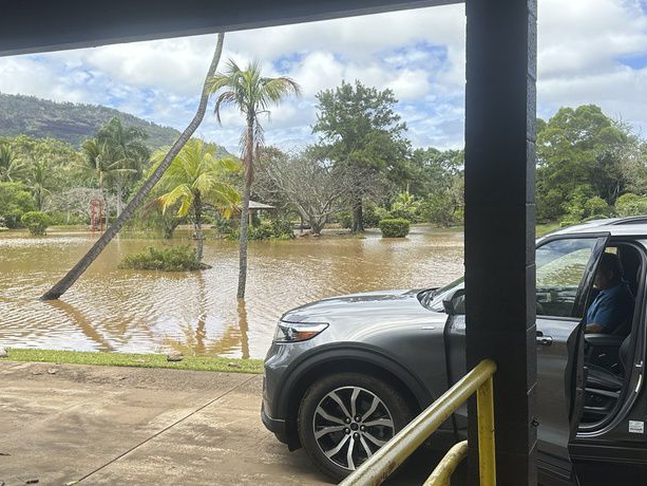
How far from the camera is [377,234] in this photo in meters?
49.4

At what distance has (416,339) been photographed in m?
3.51

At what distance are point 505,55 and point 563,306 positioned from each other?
1.74 m

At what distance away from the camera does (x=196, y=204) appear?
26.7m

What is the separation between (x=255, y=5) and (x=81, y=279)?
22523 mm

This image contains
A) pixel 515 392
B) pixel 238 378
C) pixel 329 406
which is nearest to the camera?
pixel 515 392

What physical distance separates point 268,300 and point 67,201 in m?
53.0

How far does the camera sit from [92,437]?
15.3 feet

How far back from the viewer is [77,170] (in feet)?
227

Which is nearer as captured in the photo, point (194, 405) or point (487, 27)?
point (487, 27)

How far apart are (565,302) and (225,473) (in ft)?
7.94

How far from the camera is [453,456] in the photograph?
6.18 feet

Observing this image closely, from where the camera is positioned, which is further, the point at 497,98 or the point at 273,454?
the point at 273,454

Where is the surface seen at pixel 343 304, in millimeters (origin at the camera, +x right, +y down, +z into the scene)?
(136, 422, 4080)

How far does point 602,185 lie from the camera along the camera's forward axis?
139ft

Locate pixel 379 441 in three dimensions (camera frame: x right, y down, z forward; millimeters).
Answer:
(337, 1195, 3608)

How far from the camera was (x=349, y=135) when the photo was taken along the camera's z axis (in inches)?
2045

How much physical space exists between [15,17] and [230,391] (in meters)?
3.79

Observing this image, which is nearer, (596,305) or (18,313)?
(596,305)

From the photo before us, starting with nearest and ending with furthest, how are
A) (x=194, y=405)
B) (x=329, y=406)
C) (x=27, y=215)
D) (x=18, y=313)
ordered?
(x=329, y=406) < (x=194, y=405) < (x=18, y=313) < (x=27, y=215)

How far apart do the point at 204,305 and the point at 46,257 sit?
1853cm

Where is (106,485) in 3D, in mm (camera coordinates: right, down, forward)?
(-1376, 1532, 3758)

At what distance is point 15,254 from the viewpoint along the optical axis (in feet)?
112
